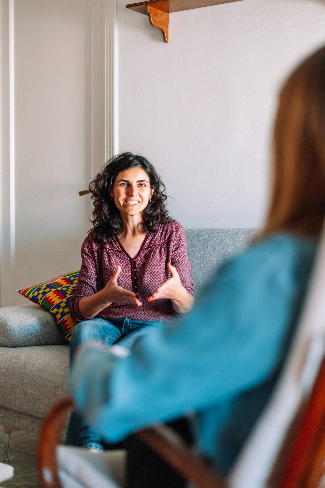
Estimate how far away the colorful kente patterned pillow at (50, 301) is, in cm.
222.9
